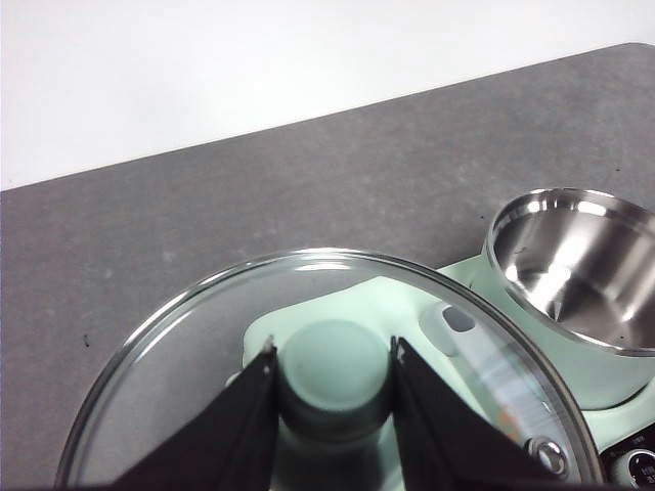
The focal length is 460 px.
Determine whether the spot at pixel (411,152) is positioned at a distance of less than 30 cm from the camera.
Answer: no
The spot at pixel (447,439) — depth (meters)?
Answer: 0.08
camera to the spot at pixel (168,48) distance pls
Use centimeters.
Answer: 56
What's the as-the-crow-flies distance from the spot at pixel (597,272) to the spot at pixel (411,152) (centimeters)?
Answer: 32
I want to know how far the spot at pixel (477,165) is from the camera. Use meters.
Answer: 0.65
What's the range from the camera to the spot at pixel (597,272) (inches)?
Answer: 17
